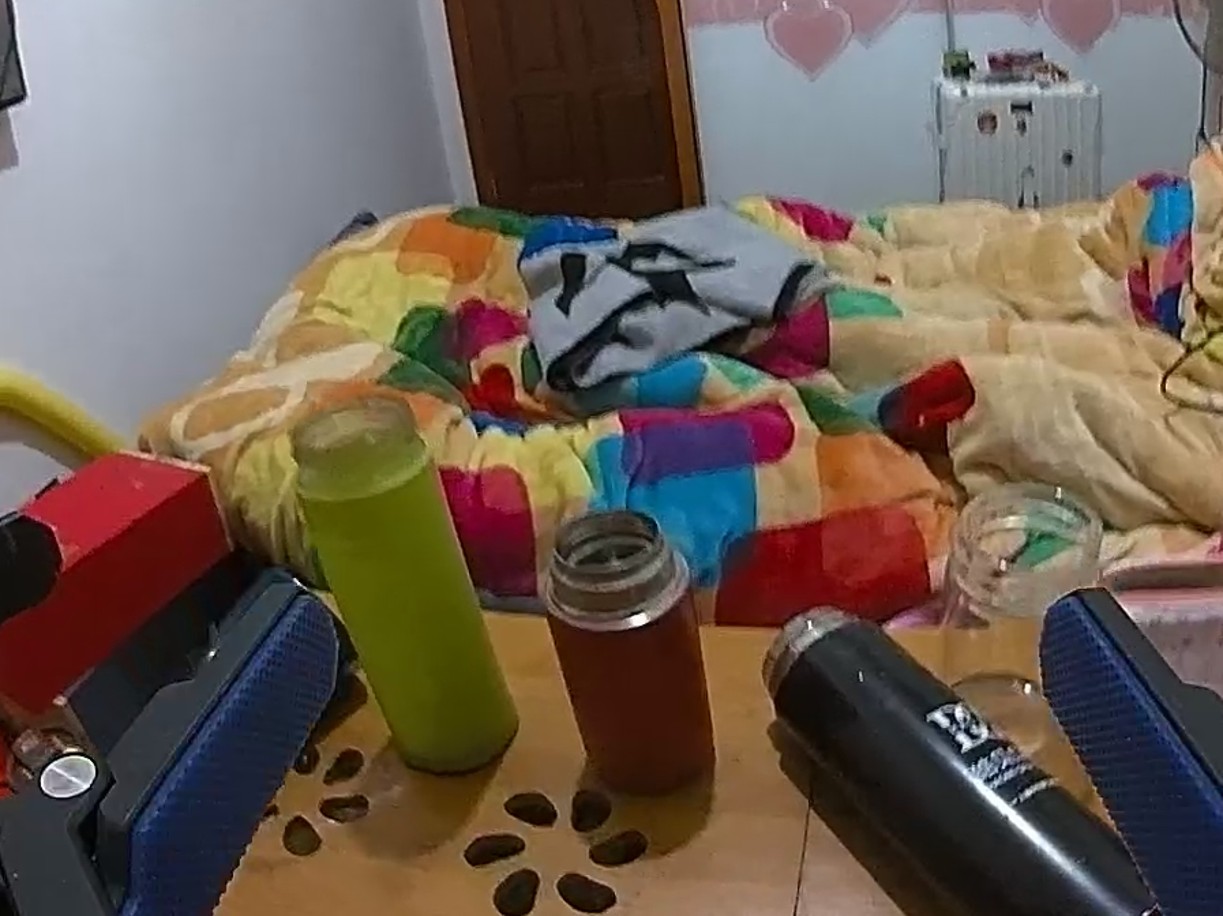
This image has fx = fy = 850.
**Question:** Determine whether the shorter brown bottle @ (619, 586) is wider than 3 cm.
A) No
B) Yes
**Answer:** B)

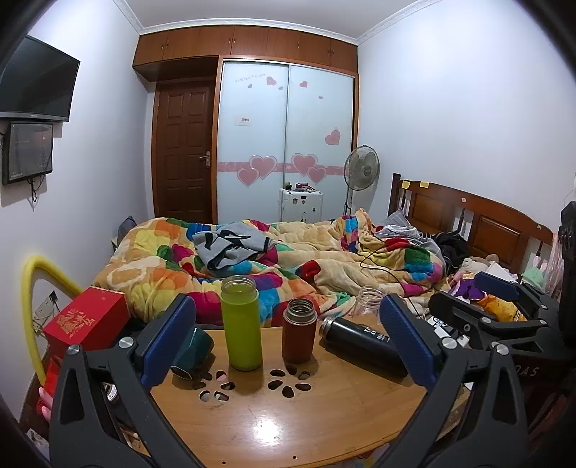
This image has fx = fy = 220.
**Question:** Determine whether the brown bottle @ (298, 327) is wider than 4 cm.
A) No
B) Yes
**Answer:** B)

